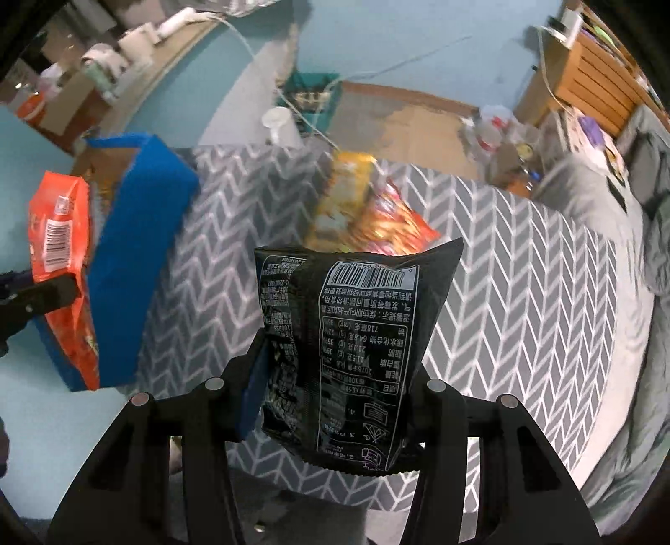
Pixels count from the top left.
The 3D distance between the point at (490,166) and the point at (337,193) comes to 1037 millimeters.
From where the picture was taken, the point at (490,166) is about 885 millimeters away.
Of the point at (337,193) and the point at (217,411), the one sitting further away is the point at (337,193).
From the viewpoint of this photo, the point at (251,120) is 904 millimeters away.
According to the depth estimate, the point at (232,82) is 704 millimeters from the camera.
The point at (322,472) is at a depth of 212 millimeters.
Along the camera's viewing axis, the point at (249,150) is 302 millimeters out.
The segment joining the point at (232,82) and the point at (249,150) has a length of 702 millimeters.
